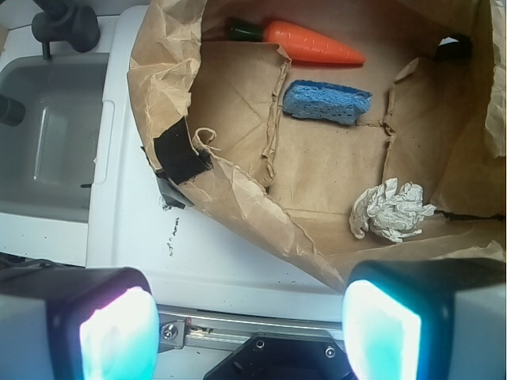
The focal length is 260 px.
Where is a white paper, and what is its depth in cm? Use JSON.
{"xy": [393, 215], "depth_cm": 17.8}
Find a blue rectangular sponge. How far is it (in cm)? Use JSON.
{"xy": [309, 99], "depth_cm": 21.4}
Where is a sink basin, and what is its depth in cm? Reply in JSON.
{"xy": [48, 152], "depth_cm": 31.0}
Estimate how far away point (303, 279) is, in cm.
23.7
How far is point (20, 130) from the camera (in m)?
0.309
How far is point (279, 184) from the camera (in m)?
0.240
